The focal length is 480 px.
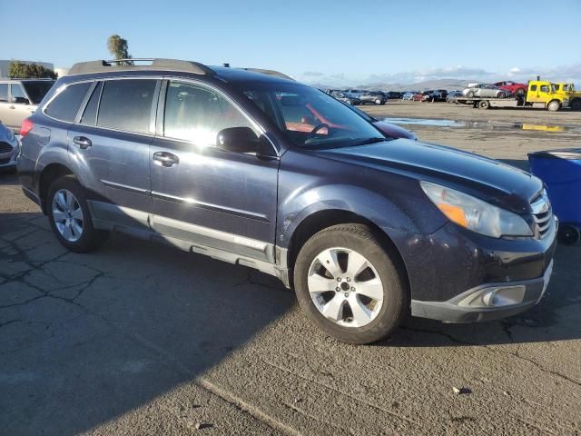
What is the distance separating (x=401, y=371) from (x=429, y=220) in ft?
3.04

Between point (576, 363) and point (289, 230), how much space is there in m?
1.99

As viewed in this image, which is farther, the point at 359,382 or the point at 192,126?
the point at 192,126

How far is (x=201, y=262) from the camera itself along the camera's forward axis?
460 cm

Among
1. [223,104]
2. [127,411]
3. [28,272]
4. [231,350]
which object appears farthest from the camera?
[28,272]

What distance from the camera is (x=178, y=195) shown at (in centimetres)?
381

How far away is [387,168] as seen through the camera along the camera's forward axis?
3.07m

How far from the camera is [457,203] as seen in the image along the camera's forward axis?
281 cm

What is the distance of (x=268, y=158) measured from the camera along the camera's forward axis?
3361 mm

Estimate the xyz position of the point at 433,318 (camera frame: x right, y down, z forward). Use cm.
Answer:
(88, 61, 291)

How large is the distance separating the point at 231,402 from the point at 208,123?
7.00 feet

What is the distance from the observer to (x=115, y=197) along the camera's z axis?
4.29 metres

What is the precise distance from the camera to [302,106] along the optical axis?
420cm

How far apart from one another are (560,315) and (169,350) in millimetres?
2845

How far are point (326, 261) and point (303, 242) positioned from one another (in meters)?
0.30

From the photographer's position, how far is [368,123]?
15.0 feet

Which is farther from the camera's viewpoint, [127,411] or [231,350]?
[231,350]

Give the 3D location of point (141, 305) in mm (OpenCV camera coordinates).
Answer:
(-1161, 681, 3695)

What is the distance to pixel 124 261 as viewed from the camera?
182 inches

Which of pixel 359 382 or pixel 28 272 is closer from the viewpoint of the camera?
pixel 359 382

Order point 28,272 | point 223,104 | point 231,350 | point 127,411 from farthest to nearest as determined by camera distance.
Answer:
1. point 28,272
2. point 223,104
3. point 231,350
4. point 127,411

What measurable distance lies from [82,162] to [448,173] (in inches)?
129

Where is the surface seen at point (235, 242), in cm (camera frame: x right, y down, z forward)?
(-42, 19, 359)
